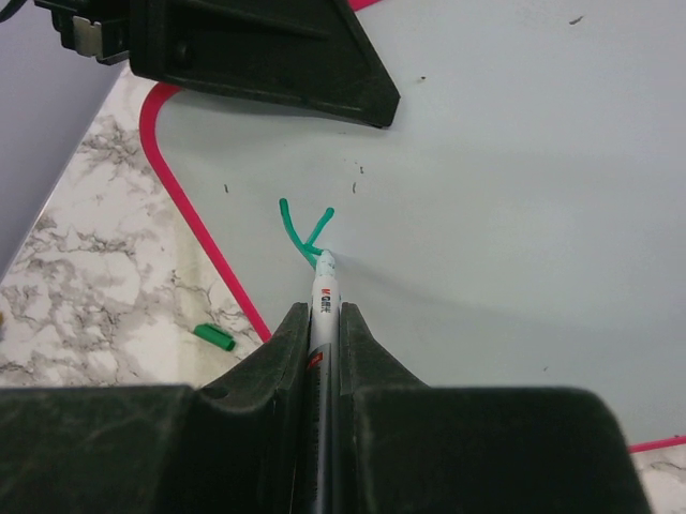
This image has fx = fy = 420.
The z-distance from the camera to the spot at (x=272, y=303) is 20.1 cm.
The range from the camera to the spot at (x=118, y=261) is 46.3 cm.
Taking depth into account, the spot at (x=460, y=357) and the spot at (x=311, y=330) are 12.2 cm apart.
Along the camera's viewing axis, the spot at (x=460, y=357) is 22.1 cm out.
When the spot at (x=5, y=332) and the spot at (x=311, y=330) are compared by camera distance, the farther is the spot at (x=5, y=332).
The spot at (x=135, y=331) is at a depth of 42.2 cm.
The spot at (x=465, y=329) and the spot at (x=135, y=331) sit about 34.6 cm from each other.
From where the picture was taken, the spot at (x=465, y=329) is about 21.3 cm away.
